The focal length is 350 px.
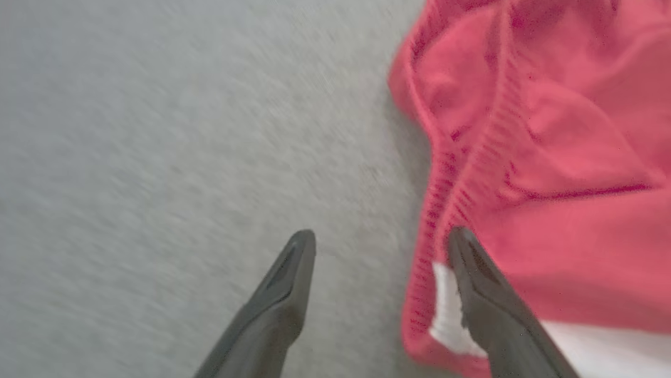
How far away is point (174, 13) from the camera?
0.627 feet

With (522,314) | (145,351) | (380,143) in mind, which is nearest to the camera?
(522,314)

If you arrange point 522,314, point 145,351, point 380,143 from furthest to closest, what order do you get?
point 380,143 → point 145,351 → point 522,314

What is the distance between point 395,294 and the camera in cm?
12.4

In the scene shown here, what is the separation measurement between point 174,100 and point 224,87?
0.022 metres

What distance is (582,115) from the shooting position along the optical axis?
0.481ft

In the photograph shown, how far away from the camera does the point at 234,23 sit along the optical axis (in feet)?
0.611

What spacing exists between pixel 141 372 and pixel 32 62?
0.505ft

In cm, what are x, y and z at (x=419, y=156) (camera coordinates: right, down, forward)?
(3.6, -1.4, 14.9)

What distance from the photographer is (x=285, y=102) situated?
161 millimetres

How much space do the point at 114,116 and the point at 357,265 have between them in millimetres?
121

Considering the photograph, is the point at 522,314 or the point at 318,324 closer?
the point at 522,314

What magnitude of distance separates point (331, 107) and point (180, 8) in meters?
0.102

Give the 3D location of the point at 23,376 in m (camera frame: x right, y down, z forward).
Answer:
(-0.103, 0.062, 0.119)

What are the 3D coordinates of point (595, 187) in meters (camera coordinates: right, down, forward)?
(0.113, -0.001, 0.138)

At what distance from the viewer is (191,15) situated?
7.49 inches

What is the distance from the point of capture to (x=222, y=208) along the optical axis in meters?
0.140

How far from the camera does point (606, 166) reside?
13.9 cm

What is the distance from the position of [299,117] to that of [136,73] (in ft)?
0.257

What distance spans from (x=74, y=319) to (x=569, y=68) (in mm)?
240

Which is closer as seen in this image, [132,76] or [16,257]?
[16,257]

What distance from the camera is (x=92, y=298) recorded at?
12.8cm
